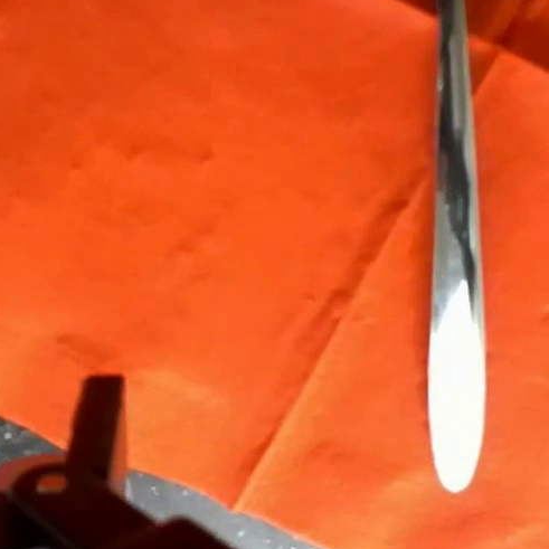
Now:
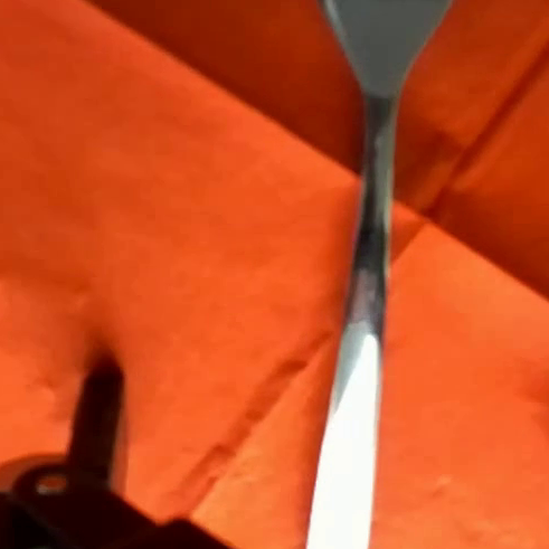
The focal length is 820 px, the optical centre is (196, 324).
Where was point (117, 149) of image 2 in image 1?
[222, 27]
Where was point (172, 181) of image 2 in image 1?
[272, 49]
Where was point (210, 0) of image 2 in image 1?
out of view
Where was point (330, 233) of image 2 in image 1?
[415, 76]
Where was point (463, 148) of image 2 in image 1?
out of view
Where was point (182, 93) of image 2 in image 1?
out of view
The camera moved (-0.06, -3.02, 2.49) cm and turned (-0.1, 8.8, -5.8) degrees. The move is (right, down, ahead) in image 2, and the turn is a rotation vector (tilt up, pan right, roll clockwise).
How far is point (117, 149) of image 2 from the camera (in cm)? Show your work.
In image 1: (222, 27)
Lens distortion: small
Without the rotation = (222, 27) rotated by (0.1, -8.8, 5.8) degrees = (126, 22)
Shift in y = 22 - 149 = -127 px
Pixels from centre = 22 - 324 = -302 px
Depth = (focal length × move down - pixels from centre × move ahead) / shift = (820 × (-3.02) - (-302) × 2.49) / (-127) = (-2476.4 - (-751.98)) / (-127) = -1724.42 / (-127) = 13.6 cm
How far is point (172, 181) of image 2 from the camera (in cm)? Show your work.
In image 1: (272, 49)
Lens distortion: small
Without the rotation = (272, 49) rotated by (0.1, -8.8, 5.8) degrees = (173, 51)
Shift in y = 51 - 181 = -130 px
Pixels from centre = 51 - 324 = -273 px
Depth = (focal length × move down - pixels from centre × move ahead) / shift = (820 × (-3.02) - (-273) × 2.49) / (-130) = (-2476.4 - (-679.77)) / (-130) = -1796.63 / (-130) = 13.8 cm
